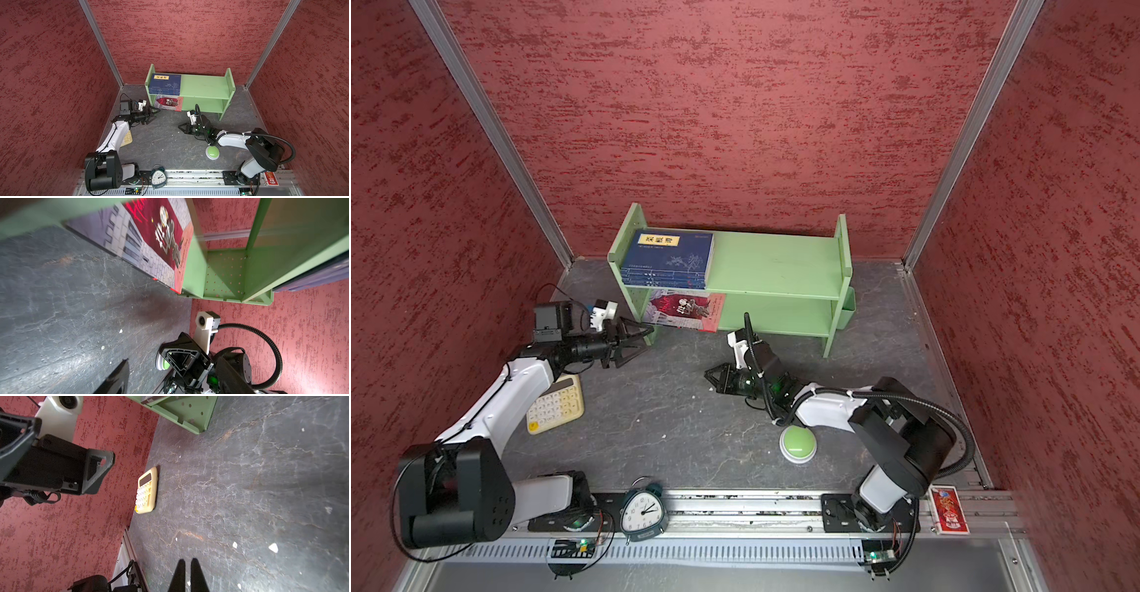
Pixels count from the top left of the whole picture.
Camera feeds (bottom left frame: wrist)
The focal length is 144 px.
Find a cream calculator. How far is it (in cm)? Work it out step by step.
Position in the image: (147, 492)
Endpoints: (144, 513), (148, 470)
Apparent size = sqrt((148 - 144)^2 + (513 - 470)^2) = 43 px
True size: about 12.6 cm
Depth = focal length * true size / apparent size = 144 * 12.6 / 43 = 42.2 cm
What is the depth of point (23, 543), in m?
0.47
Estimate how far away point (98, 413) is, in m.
0.51
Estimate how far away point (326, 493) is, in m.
0.13
